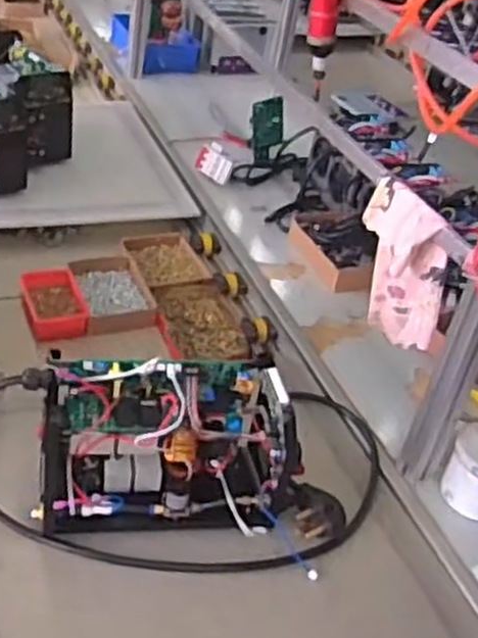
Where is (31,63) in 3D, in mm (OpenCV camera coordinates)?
(-463, -569, 1748)

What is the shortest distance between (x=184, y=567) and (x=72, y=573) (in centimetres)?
13.5

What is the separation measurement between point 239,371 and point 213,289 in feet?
1.807

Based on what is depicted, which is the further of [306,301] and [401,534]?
[306,301]

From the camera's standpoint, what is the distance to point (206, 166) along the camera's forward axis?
1.801m

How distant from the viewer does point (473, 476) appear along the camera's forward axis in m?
1.067

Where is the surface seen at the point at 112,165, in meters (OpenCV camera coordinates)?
(-0.283, -0.344, 1.784)

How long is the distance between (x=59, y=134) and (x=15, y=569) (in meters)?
1.055

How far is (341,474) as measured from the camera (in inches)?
45.16

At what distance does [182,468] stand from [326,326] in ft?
1.785

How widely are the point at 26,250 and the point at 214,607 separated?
3.028 ft

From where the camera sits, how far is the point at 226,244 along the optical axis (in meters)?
1.637

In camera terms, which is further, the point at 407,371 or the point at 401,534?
the point at 407,371

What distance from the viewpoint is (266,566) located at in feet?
3.282

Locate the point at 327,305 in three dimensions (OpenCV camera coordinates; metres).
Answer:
(0.161, -0.025, 1.492)

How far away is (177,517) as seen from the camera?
1.000 m

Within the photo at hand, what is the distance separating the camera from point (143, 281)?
4.988ft

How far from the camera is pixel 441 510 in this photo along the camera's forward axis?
1118 mm

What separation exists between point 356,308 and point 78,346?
0.501m

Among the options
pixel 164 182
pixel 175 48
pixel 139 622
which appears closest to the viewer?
pixel 139 622

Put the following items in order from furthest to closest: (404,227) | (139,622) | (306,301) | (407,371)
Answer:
(306,301)
(407,371)
(404,227)
(139,622)

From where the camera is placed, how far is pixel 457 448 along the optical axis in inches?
43.02

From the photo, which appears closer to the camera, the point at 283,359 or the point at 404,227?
the point at 404,227
